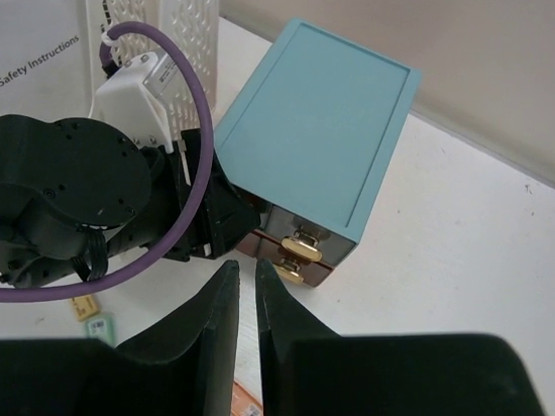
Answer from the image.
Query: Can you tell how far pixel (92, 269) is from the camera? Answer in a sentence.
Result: The depth is 8 inches.
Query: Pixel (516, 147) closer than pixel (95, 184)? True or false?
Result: False.
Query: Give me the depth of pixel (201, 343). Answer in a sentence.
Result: It's about 3 inches away.
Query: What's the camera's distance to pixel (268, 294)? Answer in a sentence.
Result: It's 4 inches away.
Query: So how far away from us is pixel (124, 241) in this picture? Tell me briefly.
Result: Somewhere near 10 inches.
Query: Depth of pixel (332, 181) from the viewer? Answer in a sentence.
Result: It's roughly 14 inches from the lens.
